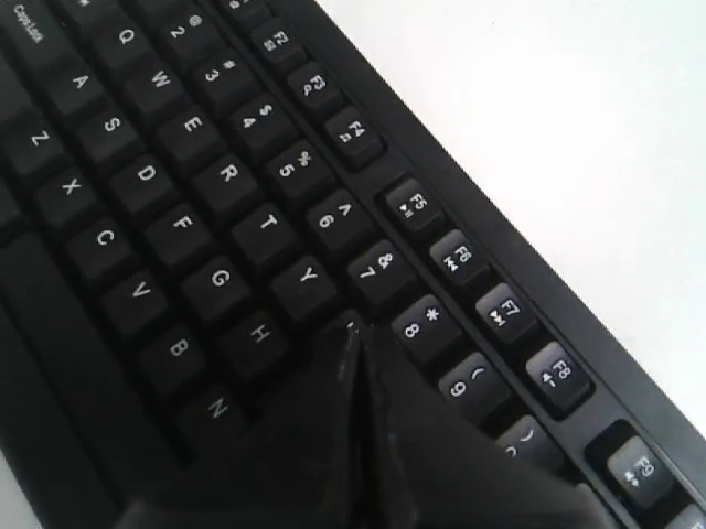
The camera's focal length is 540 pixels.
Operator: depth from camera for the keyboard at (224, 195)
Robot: 15.2 cm
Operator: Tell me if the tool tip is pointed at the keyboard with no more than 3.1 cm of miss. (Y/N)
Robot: N
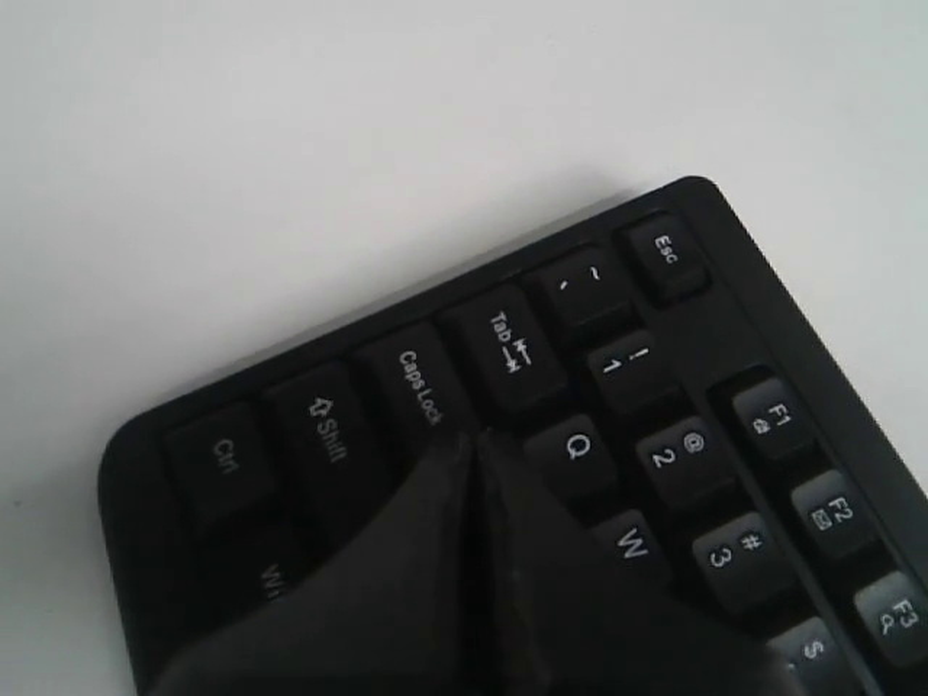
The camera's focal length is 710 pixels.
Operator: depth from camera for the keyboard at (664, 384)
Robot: 13.6 cm
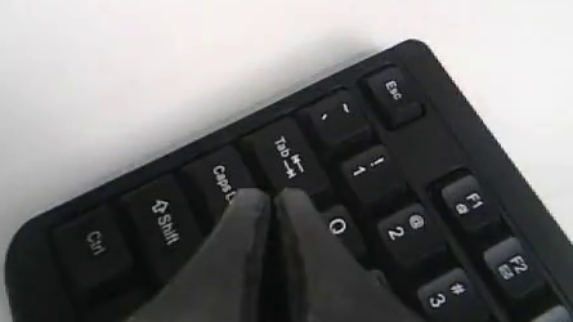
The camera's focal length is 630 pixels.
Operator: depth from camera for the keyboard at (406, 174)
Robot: 18.0 cm
